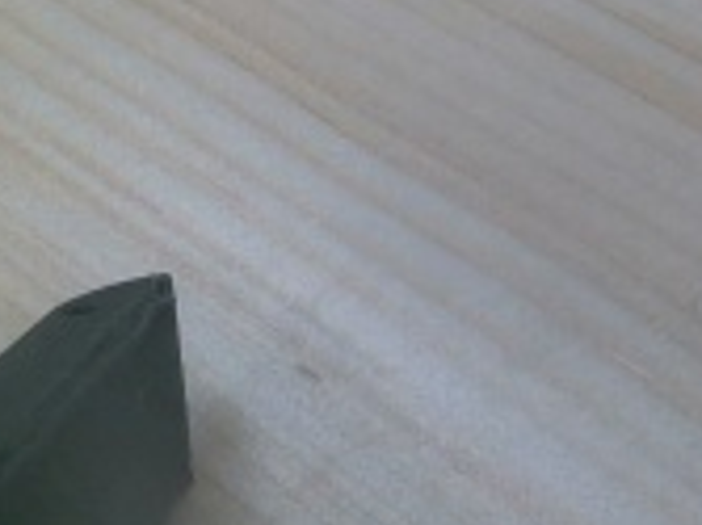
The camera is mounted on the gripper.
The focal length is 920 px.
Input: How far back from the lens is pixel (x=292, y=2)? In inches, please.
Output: 5.5 inches
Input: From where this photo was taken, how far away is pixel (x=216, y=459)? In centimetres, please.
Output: 10.5 centimetres
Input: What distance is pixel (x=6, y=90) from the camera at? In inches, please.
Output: 5.3 inches
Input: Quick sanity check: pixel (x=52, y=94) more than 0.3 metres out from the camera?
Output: no
